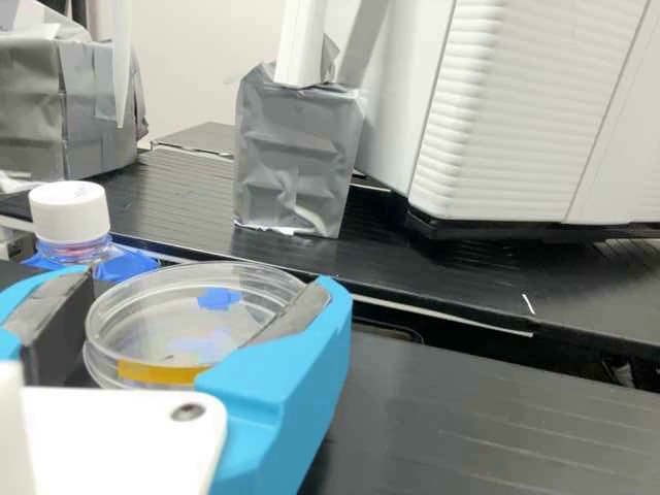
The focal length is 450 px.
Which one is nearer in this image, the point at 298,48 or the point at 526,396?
the point at 526,396

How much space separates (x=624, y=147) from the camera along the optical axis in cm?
35.9

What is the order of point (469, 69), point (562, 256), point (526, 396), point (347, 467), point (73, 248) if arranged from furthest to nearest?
1. point (562, 256)
2. point (469, 69)
3. point (73, 248)
4. point (526, 396)
5. point (347, 467)

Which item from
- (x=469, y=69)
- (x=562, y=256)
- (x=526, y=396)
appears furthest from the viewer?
(x=562, y=256)

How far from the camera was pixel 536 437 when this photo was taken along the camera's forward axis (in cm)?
18.1

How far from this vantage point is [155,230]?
1.115 ft

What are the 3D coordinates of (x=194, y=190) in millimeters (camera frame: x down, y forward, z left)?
(-55, 438, 136)

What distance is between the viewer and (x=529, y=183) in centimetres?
34.0

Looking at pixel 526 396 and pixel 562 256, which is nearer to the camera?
pixel 526 396

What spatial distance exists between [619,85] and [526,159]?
8.6 cm

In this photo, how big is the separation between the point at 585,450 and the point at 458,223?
189mm

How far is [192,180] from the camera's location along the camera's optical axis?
46.5 centimetres

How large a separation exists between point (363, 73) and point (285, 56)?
124mm

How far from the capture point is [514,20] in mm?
282

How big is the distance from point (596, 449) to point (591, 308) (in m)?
0.156

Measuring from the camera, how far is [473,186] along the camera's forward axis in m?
0.324

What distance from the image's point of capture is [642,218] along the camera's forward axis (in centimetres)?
40.8

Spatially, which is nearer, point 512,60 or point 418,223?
point 512,60

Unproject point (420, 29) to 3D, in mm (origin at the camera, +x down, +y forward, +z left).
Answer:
(-162, 337, -64)

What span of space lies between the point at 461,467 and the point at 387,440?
0.090 feet

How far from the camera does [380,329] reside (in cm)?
30.5

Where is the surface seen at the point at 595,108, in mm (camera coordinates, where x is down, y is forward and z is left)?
(-101, 332, -190)

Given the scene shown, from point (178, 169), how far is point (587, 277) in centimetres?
40.9
